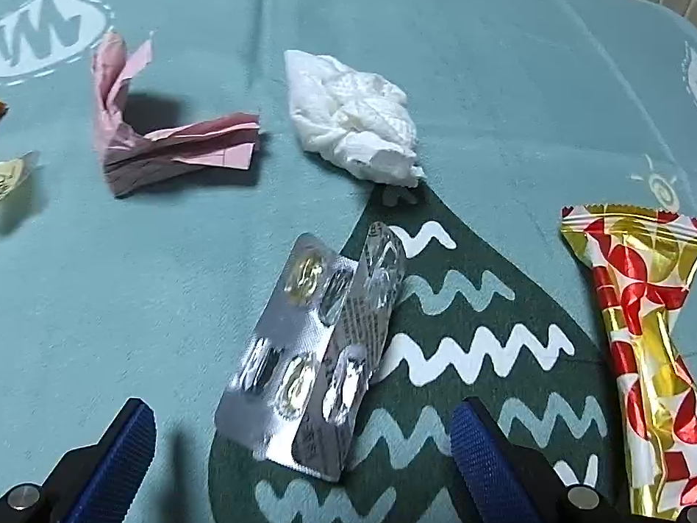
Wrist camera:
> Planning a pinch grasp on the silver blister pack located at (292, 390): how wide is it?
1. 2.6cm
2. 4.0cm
2. 4.0cm
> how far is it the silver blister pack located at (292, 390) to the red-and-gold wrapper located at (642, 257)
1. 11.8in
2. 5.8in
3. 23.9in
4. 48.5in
2. 5.8in
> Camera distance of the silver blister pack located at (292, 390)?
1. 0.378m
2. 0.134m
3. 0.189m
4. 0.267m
2. 0.134m
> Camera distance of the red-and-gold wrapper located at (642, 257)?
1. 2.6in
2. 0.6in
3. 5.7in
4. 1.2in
3. 5.7in
